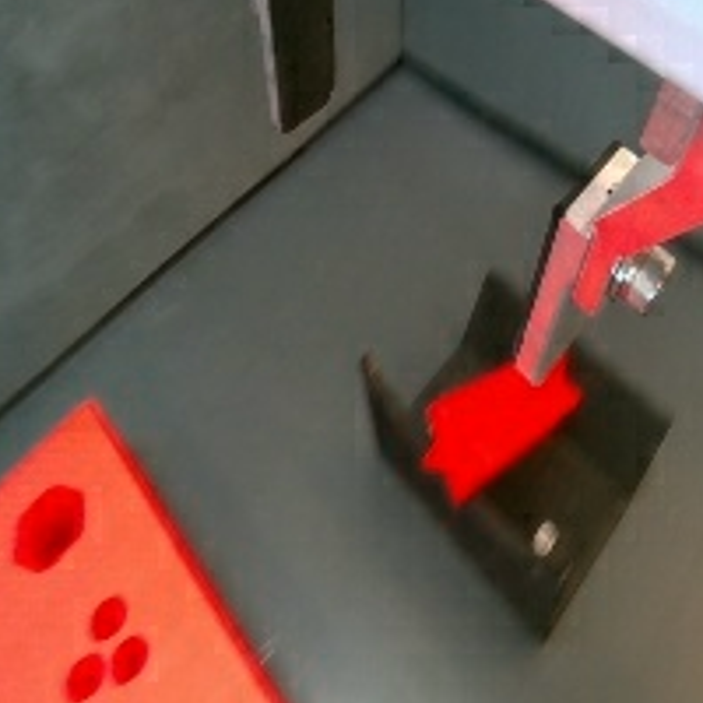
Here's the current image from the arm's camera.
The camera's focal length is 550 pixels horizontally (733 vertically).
Question: Please tell me the depth of the spot at pixel (65,413) as seen from the camera.
Answer: 0.390 metres

Question: Find the distance between the spot at pixel (57,402) and the camera.
Answer: 0.396 metres

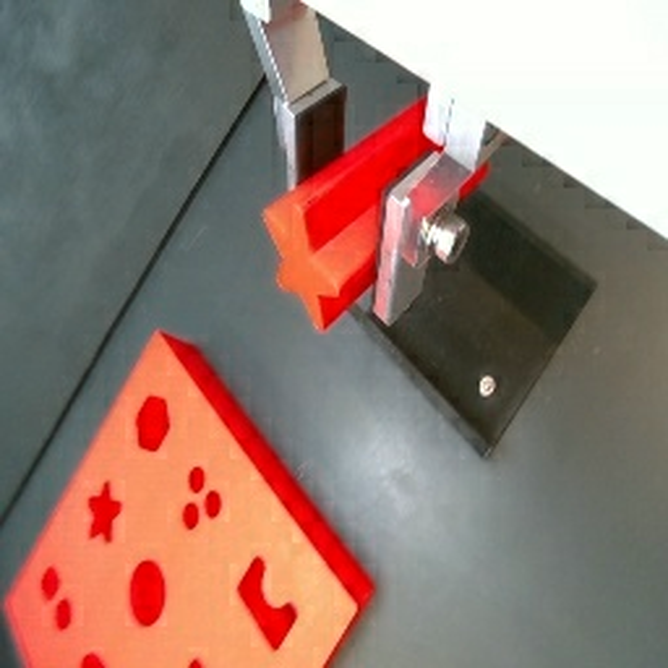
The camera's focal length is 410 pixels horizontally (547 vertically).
Question: Please tell me the depth of the spot at pixel (648,395) as seen from the camera.
Answer: 0.256 metres

Question: Find the distance between the spot at pixel (194,337) and the camera.
Answer: 0.391 metres

